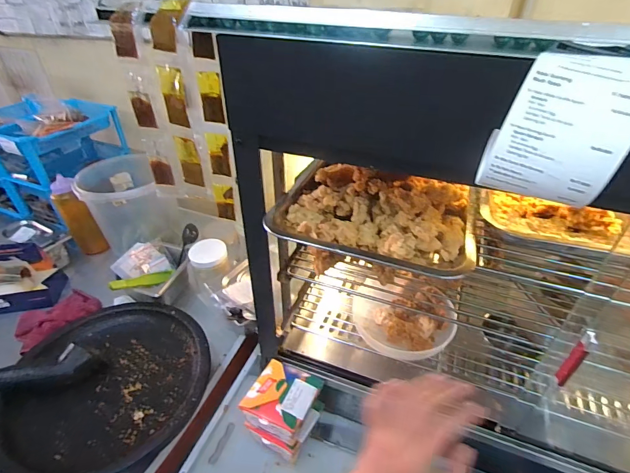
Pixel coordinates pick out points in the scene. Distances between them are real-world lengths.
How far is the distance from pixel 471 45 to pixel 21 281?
42.10 inches

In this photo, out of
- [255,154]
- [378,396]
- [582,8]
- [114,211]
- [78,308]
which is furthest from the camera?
[114,211]

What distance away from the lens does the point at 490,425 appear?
545 mm

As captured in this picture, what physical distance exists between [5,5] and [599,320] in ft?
5.762

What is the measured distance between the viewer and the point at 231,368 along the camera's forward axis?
77.8 cm

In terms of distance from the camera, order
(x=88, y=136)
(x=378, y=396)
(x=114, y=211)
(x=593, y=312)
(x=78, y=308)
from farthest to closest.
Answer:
(x=88, y=136) → (x=114, y=211) → (x=78, y=308) → (x=593, y=312) → (x=378, y=396)

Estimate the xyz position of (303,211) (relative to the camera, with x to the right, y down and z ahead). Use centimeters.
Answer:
(-1.5, -3.0, 47.7)

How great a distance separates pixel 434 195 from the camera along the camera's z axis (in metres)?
0.462

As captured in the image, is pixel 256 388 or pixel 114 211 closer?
pixel 256 388

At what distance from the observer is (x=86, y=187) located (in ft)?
3.218

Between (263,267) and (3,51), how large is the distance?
1460 millimetres

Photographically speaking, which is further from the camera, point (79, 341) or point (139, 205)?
point (139, 205)

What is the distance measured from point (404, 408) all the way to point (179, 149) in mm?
385

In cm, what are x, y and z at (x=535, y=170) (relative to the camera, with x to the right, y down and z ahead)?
(16.7, -4.9, 27.8)

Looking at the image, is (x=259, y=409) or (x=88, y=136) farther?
(x=88, y=136)

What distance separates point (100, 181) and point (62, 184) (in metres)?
0.093

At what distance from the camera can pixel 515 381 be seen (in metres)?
0.620

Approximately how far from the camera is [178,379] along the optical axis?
716mm

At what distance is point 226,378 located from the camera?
76.2cm

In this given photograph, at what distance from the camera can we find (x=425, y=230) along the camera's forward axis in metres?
0.424

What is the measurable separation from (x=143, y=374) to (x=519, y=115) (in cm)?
75.4

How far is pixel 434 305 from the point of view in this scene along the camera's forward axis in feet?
2.100

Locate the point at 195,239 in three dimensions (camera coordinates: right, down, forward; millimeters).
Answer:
(-306, 12, 934)
